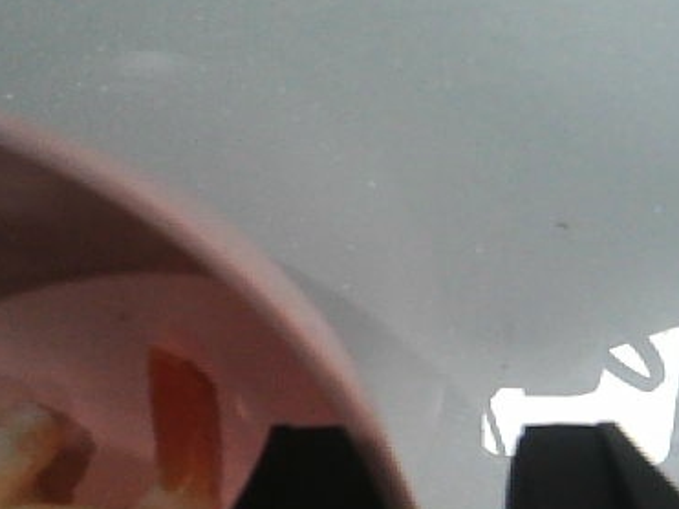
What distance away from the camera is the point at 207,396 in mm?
154

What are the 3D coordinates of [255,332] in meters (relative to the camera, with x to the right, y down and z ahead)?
(-0.014, 0.013, 0.151)

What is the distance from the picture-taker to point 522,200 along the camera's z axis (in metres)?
0.15

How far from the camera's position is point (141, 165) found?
15.8 centimetres

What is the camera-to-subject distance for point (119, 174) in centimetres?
15.8

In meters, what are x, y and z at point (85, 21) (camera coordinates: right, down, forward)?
(-0.042, -0.039, 0.154)

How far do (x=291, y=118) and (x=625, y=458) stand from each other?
0.271ft

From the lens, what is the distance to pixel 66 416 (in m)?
0.16

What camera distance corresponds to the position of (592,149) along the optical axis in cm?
15.0

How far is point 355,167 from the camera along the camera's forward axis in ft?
0.51

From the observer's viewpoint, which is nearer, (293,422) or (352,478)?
(352,478)

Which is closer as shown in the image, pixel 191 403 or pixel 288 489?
pixel 288 489

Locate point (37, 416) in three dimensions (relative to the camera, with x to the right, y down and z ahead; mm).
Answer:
(-49, 27, 155)

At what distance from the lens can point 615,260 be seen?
0.15m

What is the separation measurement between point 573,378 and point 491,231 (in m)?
0.03

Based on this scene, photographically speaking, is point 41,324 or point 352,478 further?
point 41,324

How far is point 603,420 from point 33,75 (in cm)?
11.5

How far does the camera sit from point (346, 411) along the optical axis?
0.16 meters

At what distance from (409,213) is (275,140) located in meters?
0.03

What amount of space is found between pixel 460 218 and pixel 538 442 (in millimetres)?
58

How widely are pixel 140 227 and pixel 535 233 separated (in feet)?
0.22
